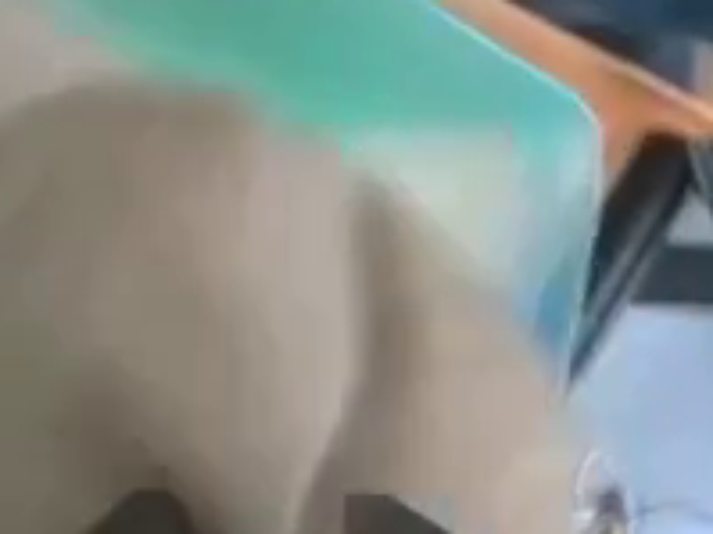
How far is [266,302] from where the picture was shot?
0.11 meters

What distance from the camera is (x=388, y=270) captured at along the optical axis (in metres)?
0.12

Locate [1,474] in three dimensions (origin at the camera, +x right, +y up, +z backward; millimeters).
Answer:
(-34, -20, -107)

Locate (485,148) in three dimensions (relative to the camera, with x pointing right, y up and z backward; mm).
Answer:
(31, 30, -308)

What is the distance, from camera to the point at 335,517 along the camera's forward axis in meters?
0.10

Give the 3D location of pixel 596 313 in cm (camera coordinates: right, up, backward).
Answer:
(8.1, -1.7, -42.1)

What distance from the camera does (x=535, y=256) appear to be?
303mm

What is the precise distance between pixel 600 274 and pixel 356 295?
12.75 inches

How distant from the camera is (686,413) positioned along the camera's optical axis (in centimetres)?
277.5

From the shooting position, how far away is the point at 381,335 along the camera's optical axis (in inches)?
4.56

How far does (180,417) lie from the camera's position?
10.3cm

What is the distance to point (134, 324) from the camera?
10.7 centimetres

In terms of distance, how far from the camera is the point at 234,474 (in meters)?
0.10
